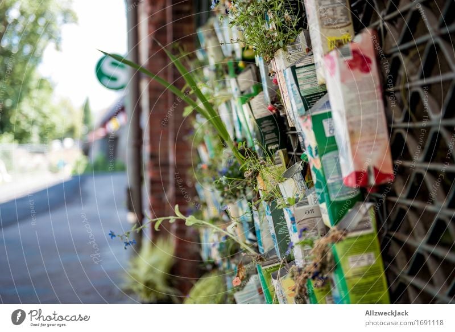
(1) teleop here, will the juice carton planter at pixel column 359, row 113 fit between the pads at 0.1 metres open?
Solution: Yes
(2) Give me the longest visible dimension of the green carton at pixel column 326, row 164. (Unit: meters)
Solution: 0.181 metres
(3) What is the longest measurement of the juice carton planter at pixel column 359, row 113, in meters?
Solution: 0.211 metres
